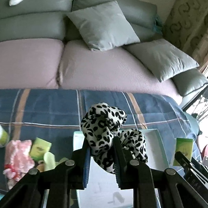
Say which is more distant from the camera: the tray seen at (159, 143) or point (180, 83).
Point (180, 83).
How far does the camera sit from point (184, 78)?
Approx. 69.1cm.
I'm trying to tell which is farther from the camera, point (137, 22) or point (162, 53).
Point (137, 22).
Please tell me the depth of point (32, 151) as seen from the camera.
Approx. 25.9cm.
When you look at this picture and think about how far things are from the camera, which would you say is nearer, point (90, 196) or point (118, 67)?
Point (90, 196).
